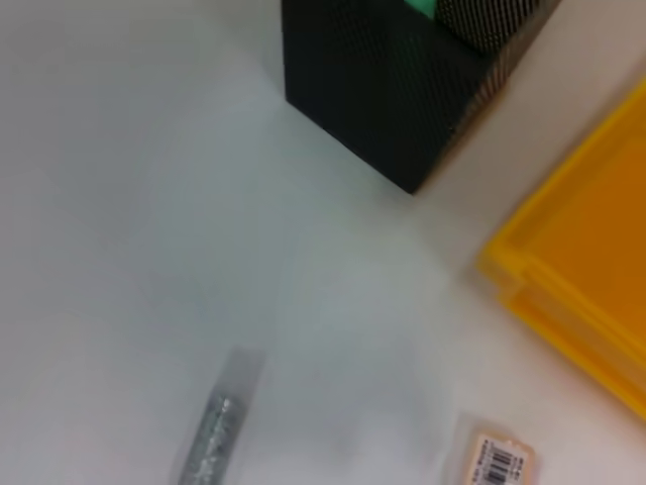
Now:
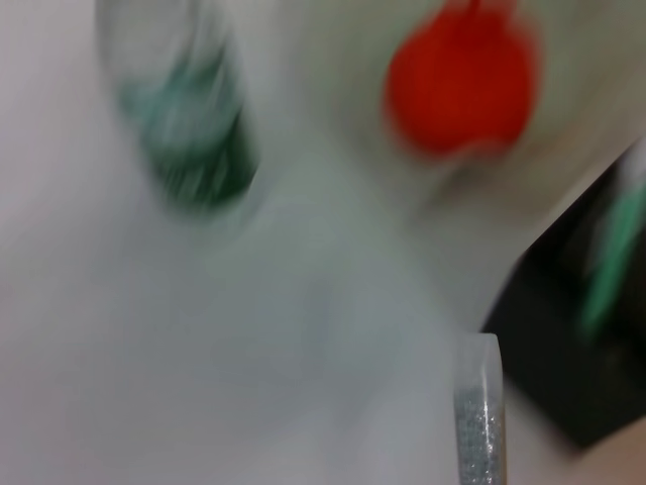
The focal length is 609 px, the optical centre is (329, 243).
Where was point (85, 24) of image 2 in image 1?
out of view
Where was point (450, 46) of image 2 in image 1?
out of view
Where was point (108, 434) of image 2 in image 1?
out of view
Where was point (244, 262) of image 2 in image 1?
out of view
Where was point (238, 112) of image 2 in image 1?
out of view
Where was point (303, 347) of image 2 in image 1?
[68, 119]
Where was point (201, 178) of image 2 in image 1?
out of view
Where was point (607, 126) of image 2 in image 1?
out of view
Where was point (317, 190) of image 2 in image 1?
out of view
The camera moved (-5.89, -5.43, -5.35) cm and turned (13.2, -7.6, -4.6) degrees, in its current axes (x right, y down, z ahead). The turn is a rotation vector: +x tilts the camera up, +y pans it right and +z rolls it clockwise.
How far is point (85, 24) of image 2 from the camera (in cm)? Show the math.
Match in image 1: out of view, so can't triangulate
Depth ≈ 43.7 cm
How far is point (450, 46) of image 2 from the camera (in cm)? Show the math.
Match in image 1: out of view, so can't triangulate
Depth ≈ 32.9 cm
